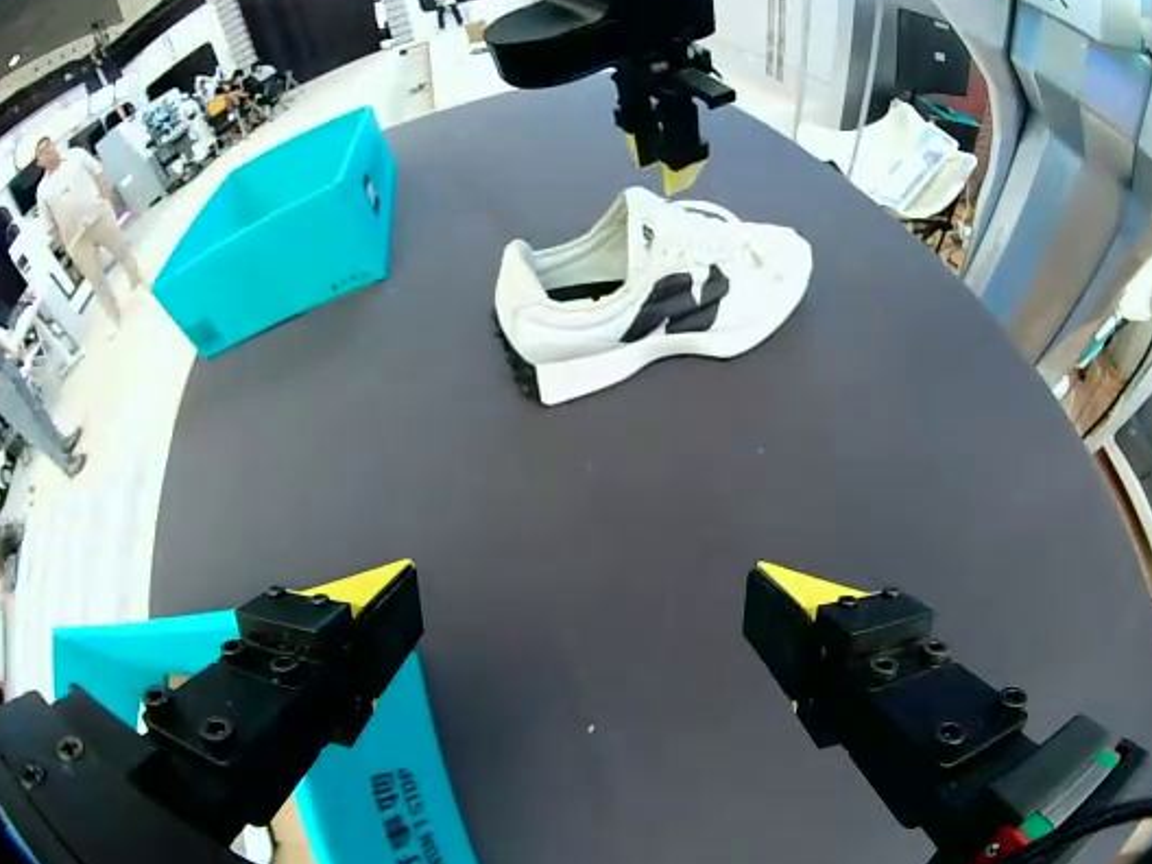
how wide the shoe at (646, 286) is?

Around 137 millimetres across.

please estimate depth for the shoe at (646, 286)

Roughly 310 millimetres from the viewpoint.

